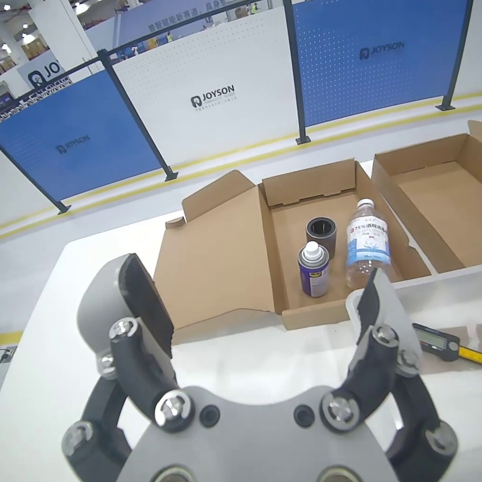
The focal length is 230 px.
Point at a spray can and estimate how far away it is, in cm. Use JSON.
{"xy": [312, 256], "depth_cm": 30.8}
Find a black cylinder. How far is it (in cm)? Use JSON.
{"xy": [320, 230], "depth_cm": 40.1}
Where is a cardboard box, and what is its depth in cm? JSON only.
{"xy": [226, 267], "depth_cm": 40.7}
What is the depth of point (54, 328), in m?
0.477
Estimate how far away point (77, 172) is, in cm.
244.4
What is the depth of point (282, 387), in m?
0.314
